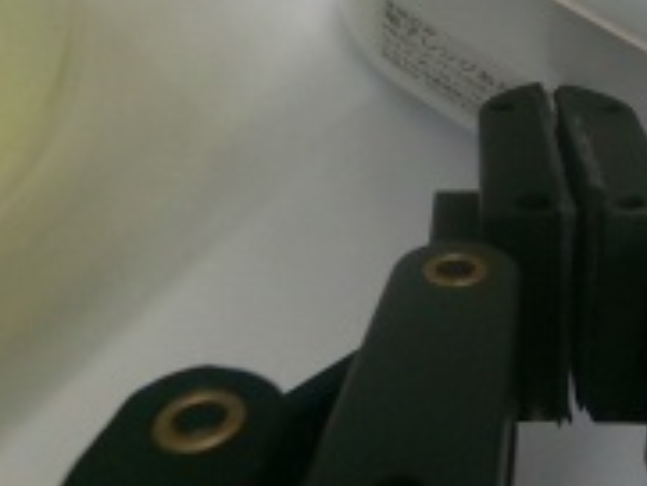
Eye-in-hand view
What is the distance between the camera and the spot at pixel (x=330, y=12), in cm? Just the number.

14.7

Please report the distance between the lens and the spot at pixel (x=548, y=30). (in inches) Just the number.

3.7

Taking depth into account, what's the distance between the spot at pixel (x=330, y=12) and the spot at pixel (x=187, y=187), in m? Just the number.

0.042

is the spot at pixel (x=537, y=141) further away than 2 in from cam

Yep.

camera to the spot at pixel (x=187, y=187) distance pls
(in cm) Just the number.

13.7

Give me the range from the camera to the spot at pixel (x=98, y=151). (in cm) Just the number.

14.0

